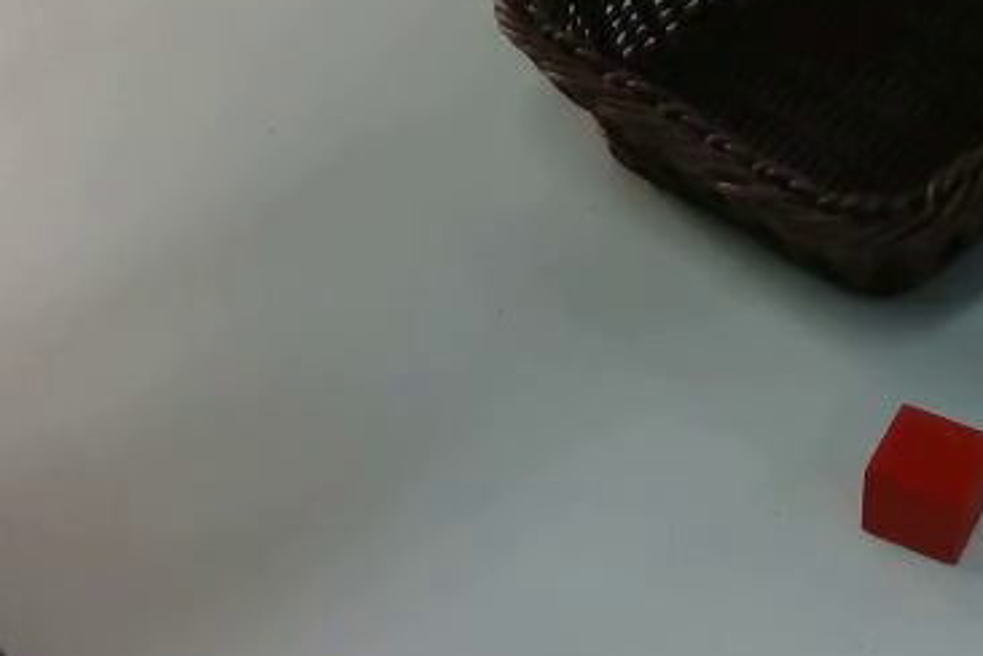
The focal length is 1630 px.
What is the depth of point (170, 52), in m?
0.66
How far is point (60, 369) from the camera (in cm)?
54.4
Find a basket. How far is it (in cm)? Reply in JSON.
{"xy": [790, 36], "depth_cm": 61.3}
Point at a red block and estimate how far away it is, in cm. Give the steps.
Location: (933, 466)
Endpoints: (904, 544), (952, 421)
Span in pixels = √((952 − 904)² + (544 − 421)²) = 132 px
Real span ≈ 3.7 cm
Depth = focal length × real span ÷ span in pixels = 1630 × 3.7 ÷ 132 = 45.7 cm
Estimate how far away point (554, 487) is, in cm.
49.6
